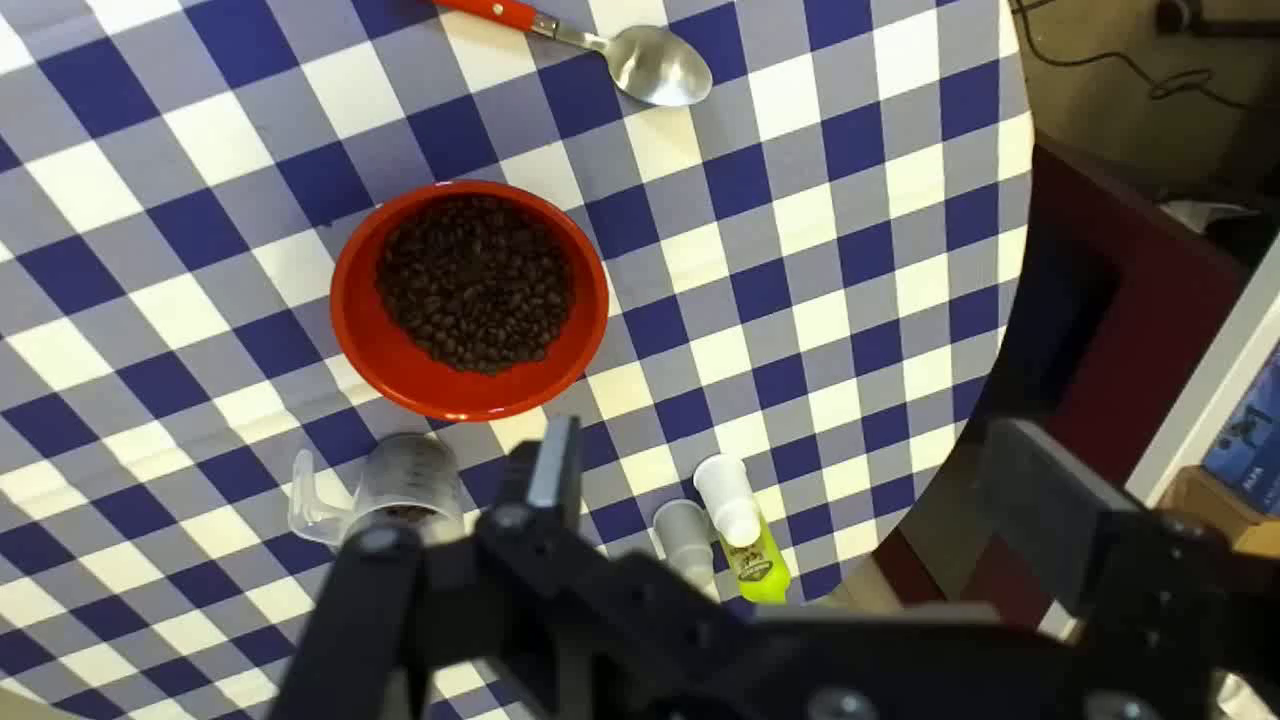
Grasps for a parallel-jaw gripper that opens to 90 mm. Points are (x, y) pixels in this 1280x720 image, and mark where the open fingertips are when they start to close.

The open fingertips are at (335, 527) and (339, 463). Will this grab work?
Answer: Yes

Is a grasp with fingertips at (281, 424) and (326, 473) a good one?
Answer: No

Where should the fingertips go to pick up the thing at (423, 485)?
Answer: [[336, 469], [377, 513]]

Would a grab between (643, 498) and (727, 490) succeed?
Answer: No

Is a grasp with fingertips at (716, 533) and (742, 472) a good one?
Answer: Yes

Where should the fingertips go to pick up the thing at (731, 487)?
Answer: [[696, 515], [764, 488]]

